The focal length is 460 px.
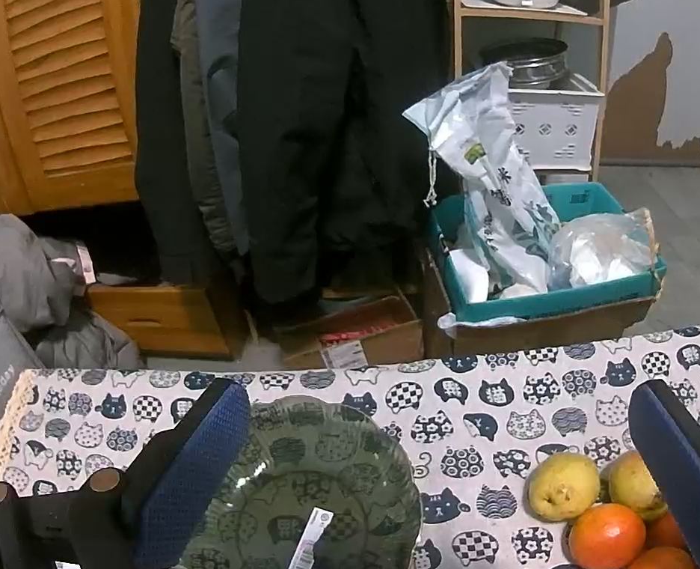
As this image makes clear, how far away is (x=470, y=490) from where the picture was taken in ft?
1.240

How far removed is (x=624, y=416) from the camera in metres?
0.420

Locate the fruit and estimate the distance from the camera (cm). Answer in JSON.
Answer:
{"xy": [604, 536], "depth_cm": 28.6}

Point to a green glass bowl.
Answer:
(298, 522)

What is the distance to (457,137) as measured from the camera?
1.885 ft

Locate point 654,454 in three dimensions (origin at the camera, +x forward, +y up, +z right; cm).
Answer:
(8.3, -4.1, 6.7)

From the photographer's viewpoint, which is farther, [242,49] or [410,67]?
[410,67]

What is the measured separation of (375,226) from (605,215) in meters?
0.364

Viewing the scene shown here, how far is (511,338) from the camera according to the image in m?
0.647

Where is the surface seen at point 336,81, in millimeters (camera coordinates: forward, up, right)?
(572, 267, -26)

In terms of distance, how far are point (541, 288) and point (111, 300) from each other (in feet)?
2.913

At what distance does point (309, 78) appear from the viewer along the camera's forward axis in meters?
0.551

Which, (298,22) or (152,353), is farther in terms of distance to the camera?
(152,353)

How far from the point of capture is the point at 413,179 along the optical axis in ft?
2.232

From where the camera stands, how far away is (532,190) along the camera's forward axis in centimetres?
72.7

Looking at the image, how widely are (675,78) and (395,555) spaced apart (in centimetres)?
188.8

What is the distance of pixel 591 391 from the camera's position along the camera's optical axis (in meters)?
0.448

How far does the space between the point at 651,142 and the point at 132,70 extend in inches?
72.87

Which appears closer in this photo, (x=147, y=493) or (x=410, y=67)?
(x=147, y=493)
